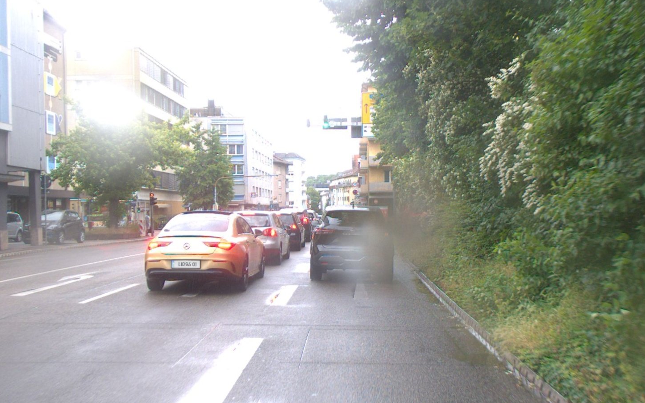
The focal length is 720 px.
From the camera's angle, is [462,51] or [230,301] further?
[230,301]

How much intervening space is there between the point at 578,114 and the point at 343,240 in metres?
9.13

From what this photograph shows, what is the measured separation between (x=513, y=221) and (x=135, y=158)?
1413 inches

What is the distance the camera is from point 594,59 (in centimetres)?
575

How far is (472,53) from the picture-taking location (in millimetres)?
11020

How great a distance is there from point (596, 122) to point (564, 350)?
6.24 ft

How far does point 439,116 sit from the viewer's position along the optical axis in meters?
13.3

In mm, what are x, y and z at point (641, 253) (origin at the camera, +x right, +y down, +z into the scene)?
(2374, 367, 5241)

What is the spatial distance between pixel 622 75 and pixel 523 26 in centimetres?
470

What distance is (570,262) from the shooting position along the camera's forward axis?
6.15 meters

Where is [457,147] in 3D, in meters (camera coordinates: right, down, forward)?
(2.30, -0.88, 12.21)

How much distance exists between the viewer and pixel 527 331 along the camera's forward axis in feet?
22.9

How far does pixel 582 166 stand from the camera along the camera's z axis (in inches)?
247

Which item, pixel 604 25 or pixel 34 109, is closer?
pixel 604 25

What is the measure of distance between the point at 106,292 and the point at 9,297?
62.7 inches

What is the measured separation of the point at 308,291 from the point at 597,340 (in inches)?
351

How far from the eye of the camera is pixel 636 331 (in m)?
5.12

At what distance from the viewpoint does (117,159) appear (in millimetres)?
44389

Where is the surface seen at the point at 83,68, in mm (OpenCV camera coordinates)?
(-25377, -13495, 78495)

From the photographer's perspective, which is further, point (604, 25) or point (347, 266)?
point (347, 266)

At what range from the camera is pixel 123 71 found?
78259mm

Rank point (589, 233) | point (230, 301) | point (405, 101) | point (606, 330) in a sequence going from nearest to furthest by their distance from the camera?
point (606, 330), point (589, 233), point (230, 301), point (405, 101)

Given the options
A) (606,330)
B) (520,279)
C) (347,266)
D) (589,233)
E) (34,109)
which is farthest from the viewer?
(34,109)
